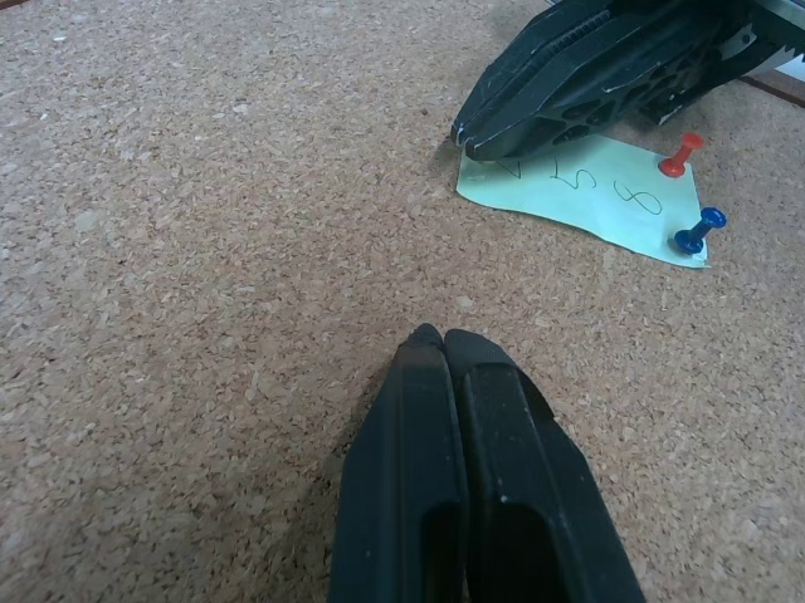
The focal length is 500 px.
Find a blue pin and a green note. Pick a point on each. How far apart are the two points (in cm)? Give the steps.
Blue pin: at (694, 234), depth ≈ 13.6 cm
Green note: at (591, 189), depth ≈ 14.9 cm
Difference in the image plane ≈ 2.8 cm
Depth difference = 14.9 - 13.6 = 1.3 cm
Distance = √(difference in the image plane² + depth difference²) = √(2.8² + 1.3²) = 3.1 cm
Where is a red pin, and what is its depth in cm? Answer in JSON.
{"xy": [679, 153], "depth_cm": 15.6}
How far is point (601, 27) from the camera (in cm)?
12.9
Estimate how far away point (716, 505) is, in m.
0.101
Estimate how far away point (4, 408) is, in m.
0.086
